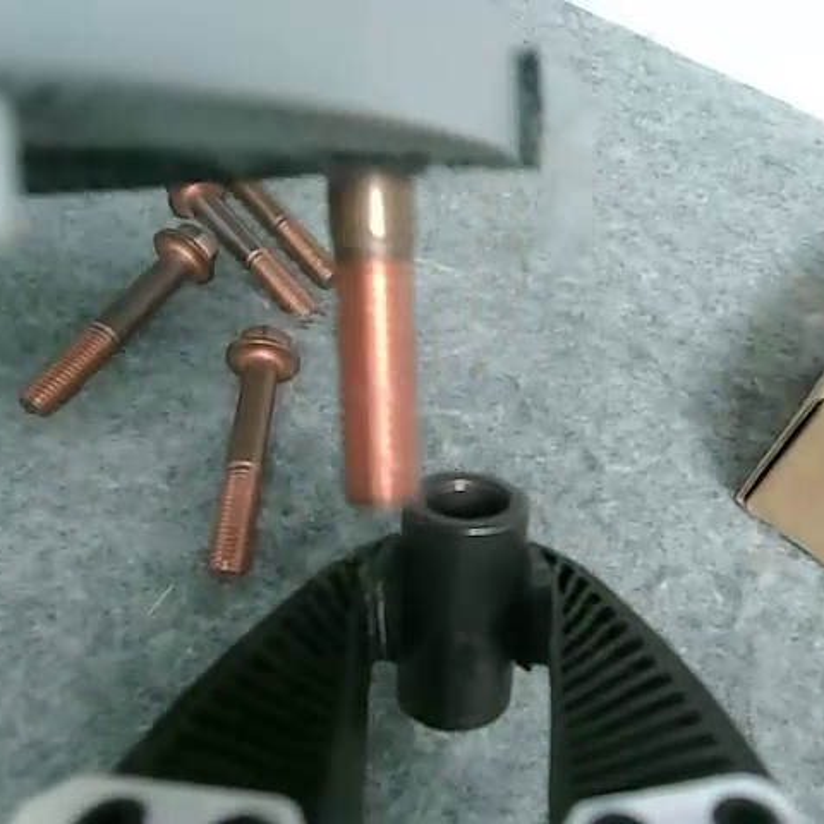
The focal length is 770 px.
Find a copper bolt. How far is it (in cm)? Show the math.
Position in the image: (186, 248)
Edges: (19, 396), (210, 233)
Apparent span = √((210 − 19)² + (396 − 233)²) = 251 px
Real span ≈ 7.8 cm
Distance from the camera = focal length × real span / apparent span = 770 × 7.8 / 251 = 23.9 cm
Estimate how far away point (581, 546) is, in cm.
21.2
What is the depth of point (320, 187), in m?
0.286
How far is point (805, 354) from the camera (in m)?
0.283
